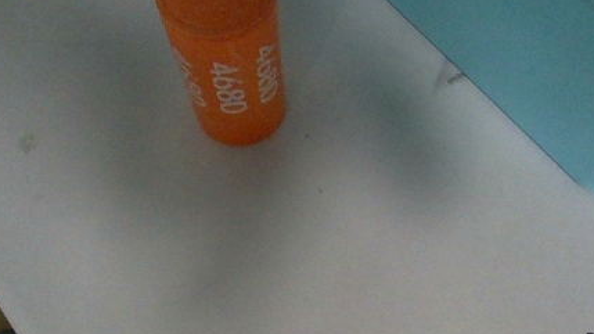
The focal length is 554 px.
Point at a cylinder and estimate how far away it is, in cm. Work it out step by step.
Position in the image: (225, 42)
Endpoints: (174, 49), (278, 40)
Apparent span = √((278 − 174)² + (49 − 40)²) = 104 px
Real span ≈ 4.1 cm
Depth = focal length × real span ÷ apparent span = 554 × 4.1 ÷ 104 = 21.8 cm
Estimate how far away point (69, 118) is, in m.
0.28
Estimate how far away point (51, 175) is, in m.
0.27
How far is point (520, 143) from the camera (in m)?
0.27
